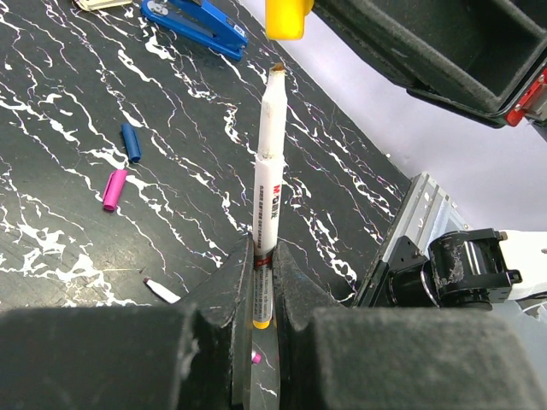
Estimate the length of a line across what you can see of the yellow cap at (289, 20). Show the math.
Physical size ≈ 1.0 cm
Opposite edges: (266, 20), (303, 20)
Apparent size = 303 - 266 = 37 px
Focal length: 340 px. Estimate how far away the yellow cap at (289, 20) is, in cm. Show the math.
Depth = focal length · physical size / apparent size = 340 · 1.0 / 37 = 9.2 cm
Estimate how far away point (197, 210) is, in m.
0.36
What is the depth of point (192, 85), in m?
0.44
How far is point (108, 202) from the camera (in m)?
0.31
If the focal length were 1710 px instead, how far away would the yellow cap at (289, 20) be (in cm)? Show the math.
Depth = focal length · physical size / apparent size = 1710 · 1.0 / 37 = 46.2 cm
